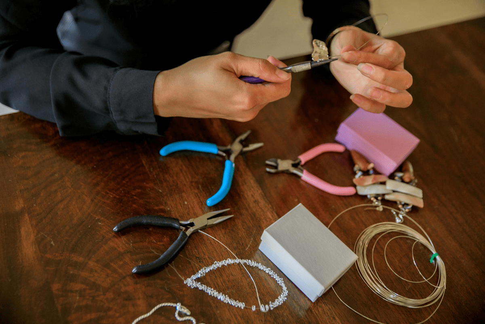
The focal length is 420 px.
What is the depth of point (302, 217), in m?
0.422
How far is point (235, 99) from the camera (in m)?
0.421
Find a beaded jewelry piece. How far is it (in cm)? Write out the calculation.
Pixel: (225, 297)
Edge pixels: (187, 278), (287, 292)
Span in pixels = √((287 - 187)² + (292 - 278)²) = 101 px
True span ≈ 9.7 cm
Depth = focal length · true span / span in pixels = 420 · 9.7 / 101 = 40.3 cm
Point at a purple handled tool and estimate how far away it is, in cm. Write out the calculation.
Pixel: (290, 69)
Edge pixels: (241, 79), (337, 58)
Span in pixels = √((337 - 241)² + (79 - 58)²) = 98 px
True span ≈ 10.4 cm
Depth = focal length · true span / span in pixels = 420 · 10.4 / 98 = 44.6 cm
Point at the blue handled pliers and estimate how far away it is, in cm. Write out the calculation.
Pixel: (219, 151)
Edge pixels: (162, 148), (262, 146)
Span in pixels = √((262 - 162)² + (148 - 146)²) = 100 px
True span ≈ 11.5 cm
Depth = focal length · true span / span in pixels = 420 · 11.5 / 100 = 48.3 cm
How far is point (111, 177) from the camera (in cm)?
45.3
